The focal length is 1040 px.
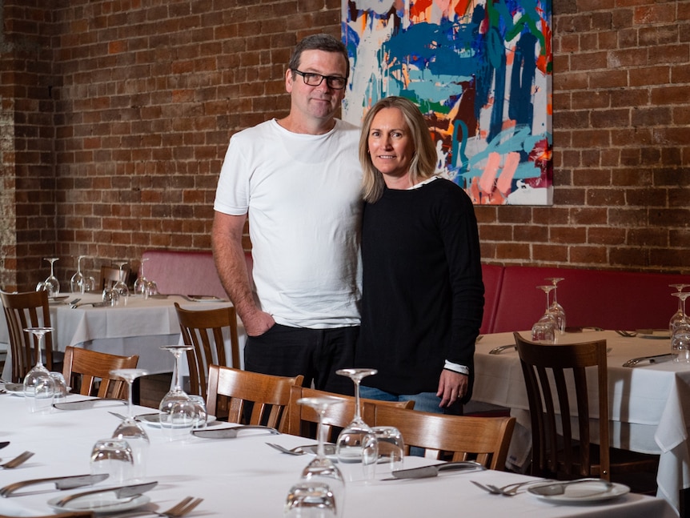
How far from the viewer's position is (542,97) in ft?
18.0

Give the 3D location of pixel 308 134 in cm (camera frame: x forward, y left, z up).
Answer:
(331, 12, 40)

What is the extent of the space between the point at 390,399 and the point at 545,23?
3.11 m

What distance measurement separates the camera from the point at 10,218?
8.79m

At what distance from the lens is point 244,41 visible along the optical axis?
7.32 meters

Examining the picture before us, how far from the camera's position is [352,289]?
321cm

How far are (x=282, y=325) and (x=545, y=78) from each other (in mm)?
2792

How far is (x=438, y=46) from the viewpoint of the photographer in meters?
5.98

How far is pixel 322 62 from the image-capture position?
10.6 ft

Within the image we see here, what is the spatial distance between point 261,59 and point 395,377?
467 cm

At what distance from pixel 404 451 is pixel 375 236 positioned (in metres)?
0.98

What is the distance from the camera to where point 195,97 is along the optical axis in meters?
7.70

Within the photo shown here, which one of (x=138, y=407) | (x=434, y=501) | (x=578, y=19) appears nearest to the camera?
(x=434, y=501)

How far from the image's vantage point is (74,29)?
8773 mm

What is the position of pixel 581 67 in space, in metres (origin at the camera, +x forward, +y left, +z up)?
(5.36, -1.21, 0.98)

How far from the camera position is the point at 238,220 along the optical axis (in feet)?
11.3

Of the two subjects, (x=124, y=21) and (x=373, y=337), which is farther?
(x=124, y=21)

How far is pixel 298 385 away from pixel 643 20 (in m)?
3.28

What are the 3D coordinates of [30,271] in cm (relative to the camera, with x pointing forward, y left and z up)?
(888, 268, -11)

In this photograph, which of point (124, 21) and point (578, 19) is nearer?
point (578, 19)

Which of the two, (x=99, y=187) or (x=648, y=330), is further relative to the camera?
(x=99, y=187)

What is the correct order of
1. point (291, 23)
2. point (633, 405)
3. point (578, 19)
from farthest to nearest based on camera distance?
point (291, 23), point (578, 19), point (633, 405)

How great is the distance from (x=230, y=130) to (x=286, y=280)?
14.3ft
